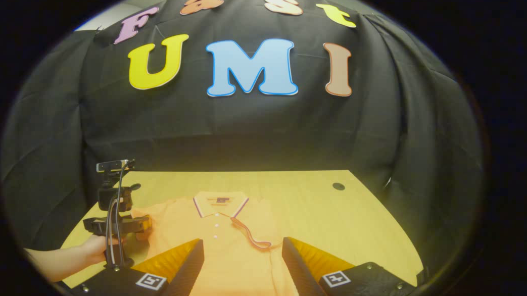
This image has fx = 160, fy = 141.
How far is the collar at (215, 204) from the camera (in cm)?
48.6
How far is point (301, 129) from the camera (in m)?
0.600
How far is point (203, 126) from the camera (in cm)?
60.3
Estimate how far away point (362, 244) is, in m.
0.292
